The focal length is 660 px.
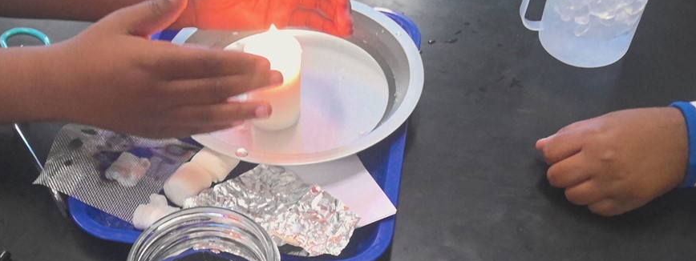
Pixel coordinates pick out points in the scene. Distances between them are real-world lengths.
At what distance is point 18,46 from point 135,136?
0.22 m

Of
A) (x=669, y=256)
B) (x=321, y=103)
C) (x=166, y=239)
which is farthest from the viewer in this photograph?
(x=321, y=103)

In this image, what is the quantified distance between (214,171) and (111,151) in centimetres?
10

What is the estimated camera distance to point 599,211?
2.01 ft

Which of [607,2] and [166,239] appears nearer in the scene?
[166,239]

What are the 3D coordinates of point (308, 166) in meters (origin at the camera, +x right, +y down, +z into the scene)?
(-0.04, 0.03, 0.63)

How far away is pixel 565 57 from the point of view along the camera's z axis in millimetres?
765

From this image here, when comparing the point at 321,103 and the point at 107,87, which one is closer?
the point at 107,87

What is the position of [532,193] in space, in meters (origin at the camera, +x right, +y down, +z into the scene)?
(0.17, 0.06, 0.63)

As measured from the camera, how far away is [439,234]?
0.59 m

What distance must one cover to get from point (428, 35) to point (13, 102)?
46 centimetres

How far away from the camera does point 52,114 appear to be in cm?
59

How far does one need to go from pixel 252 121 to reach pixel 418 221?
7.7 inches

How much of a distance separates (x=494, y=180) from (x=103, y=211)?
14.2 inches

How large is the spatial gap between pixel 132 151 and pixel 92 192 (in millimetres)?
62

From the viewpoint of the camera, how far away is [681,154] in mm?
633

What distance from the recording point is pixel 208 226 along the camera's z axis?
0.51m

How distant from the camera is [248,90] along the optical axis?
0.60m

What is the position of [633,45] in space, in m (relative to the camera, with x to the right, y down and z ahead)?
(0.32, -0.10, 0.78)

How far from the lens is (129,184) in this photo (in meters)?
0.59

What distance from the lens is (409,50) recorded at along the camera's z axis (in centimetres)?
72

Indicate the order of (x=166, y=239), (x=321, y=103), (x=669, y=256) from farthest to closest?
(x=321, y=103)
(x=669, y=256)
(x=166, y=239)
